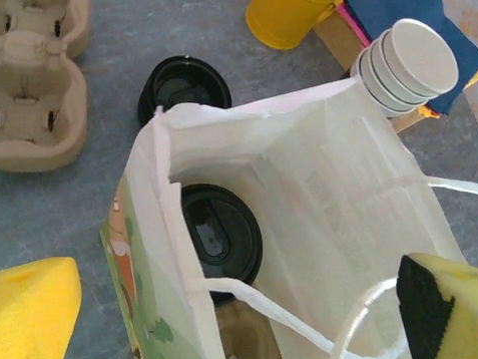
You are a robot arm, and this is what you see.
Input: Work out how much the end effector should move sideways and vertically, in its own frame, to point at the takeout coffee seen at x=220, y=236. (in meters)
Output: The sideways and vertical offset from the gripper's axis to the takeout coffee seen at x=220, y=236 is 0.011 meters to the left and 0.129 meters down.
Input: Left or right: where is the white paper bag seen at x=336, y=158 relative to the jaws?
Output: Hmm, right.
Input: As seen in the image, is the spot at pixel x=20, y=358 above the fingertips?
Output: No.
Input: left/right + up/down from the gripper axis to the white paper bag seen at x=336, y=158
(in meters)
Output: Shift 0.057 meters to the right and 0.040 meters down.
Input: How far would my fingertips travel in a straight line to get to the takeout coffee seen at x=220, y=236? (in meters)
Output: roughly 0.208 meters
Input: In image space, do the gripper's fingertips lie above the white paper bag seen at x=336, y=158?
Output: No.
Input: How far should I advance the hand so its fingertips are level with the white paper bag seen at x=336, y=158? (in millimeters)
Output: 125 millimeters in the pointing direction.
